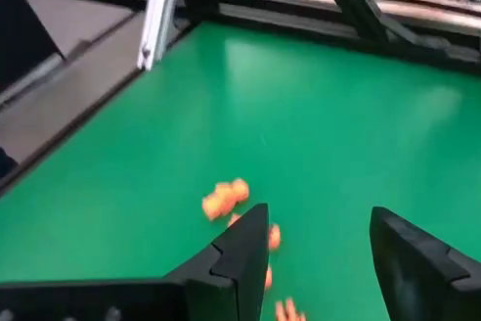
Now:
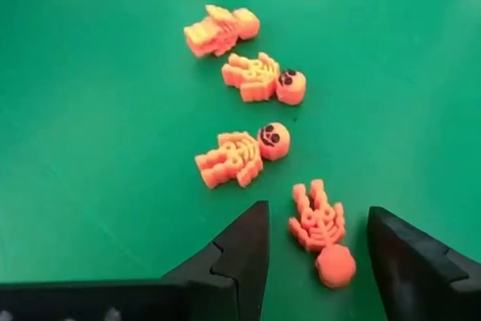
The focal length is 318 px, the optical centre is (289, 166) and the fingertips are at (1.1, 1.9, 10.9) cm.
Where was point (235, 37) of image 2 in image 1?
[234, 202]
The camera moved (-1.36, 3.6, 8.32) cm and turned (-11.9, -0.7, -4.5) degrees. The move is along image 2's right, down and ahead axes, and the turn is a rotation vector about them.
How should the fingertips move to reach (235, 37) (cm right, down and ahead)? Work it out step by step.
Same point in image 1: (234, 202)
Lens distortion: small
With the camera's turn undone = (234, 202) rotated by (11.9, 0.7, 4.5) degrees = (238, 131)
Disparity in y = 131 - 37 = 94 px
Pixels from centre = 131 - 166 = -35 px
Depth = (focal length × move down - pixels from centre × move ahead) / disparity = (318 × 3.6 - (-35) × 8.32) / 94 = (1144.8 - (-291.2)) / 94 = 1436 / 94 = 15.3 cm
Right of the camera = (x - centre x) × depth / focal length = (235 - 289) × 15.3 / 318 = -2.6 cm
Down from the camera = (y - centre y) × depth / focal length = (37 - 166) × 15.3 / 318 = -6.2 cm
From the fingertips = (right, down, depth) - fingertips = (-2.6, -6.2, 15.3) - (1.1, 1.9, 10.9) = (-3.7, -8.1, 4.4) cm
Would the fingertips close on that exact spot? no
